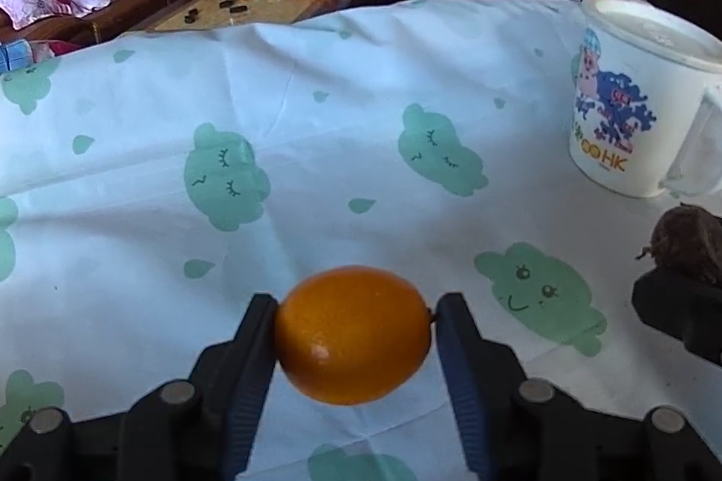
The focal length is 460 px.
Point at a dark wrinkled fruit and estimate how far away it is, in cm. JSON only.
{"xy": [689, 244], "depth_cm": 10.5}
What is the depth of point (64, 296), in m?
0.17
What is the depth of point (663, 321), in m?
0.11
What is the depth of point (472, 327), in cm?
10.0
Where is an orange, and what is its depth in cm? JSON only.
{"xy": [355, 327], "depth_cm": 10.0}
